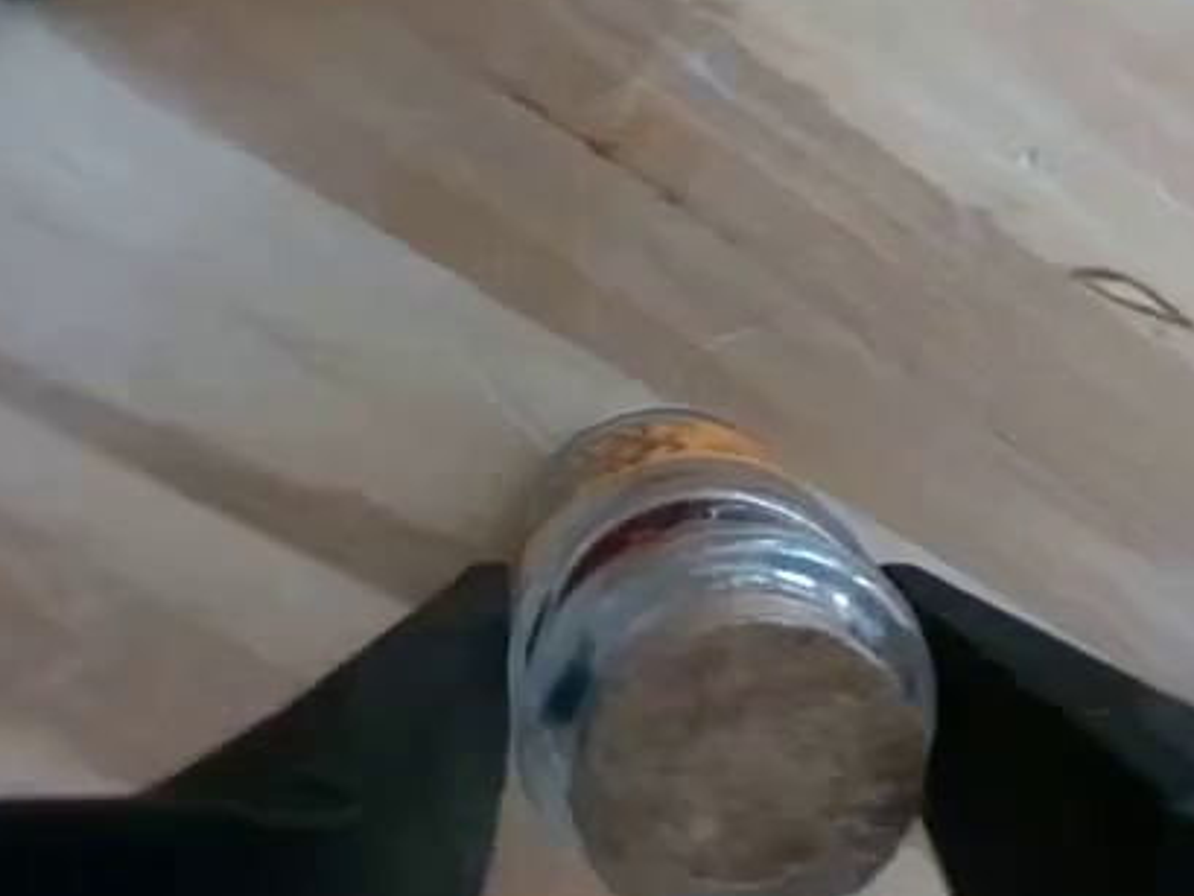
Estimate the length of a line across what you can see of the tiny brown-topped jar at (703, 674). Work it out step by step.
Real size: about 3.7 cm
Opposite edges: (547, 810), (856, 542)
Size in the image = sqrt((856 - 547)^2 + (810 - 542)^2) = 409 px
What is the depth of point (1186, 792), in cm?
5.8
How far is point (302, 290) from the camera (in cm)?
12.1
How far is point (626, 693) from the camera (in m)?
0.077
